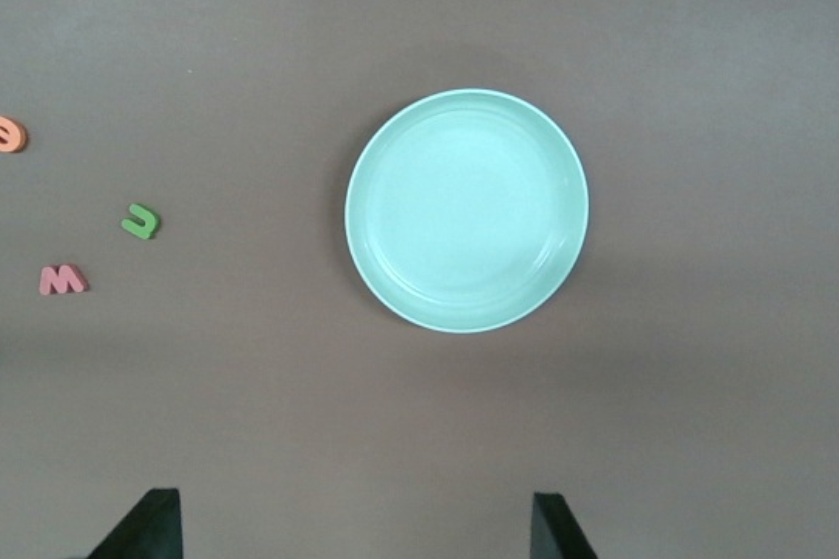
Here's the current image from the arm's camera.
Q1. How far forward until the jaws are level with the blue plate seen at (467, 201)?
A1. Approximately 34.8 centimeters.

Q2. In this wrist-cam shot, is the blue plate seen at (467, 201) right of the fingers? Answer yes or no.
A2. yes

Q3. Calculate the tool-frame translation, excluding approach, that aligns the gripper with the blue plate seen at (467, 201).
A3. Right 6.9 centimeters, up 9.4 centimeters.

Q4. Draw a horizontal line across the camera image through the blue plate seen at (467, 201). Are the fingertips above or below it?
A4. Below.

